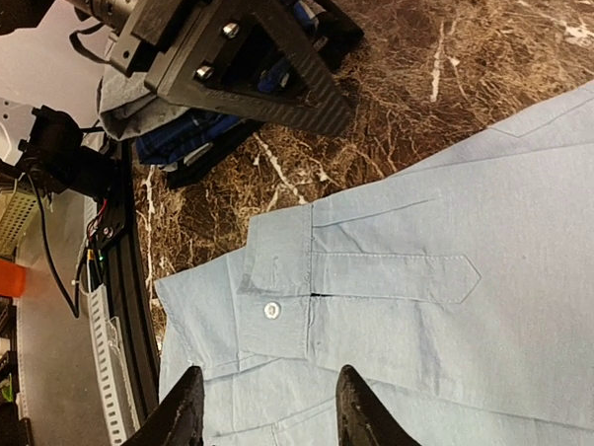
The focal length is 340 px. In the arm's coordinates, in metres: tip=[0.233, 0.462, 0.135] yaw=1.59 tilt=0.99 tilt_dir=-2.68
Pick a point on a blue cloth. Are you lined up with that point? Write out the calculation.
Blue cloth: at (167, 144)
Spot straight below the gripper: (374, 360)
Offset right in the image ≈ -0.153 m
Offset up in the image ≈ 0.180 m
Image right, in the arm's axes = (cos(yaw), sin(yaw)) = (cos(1.59), sin(1.59)) = (-0.019, 1.000)
Image up, in the arm's axes = (-sin(yaw), cos(yaw)) = (-1.000, -0.019)
Move = offset right × image right + offset up × image up = -0.153 × (-0.019, 1.000) + 0.180 × (-1.000, -0.019) = (-0.177, -0.156) m
Goal = tip + move = (0.233, 0.462) + (-0.177, -0.156) = (0.056, 0.306) m
Distance to move = √((-0.177)² + (-0.156)²) = 0.236 m
Lined up (within 0.02 m)? 0.236 ≥ 0.02, so no
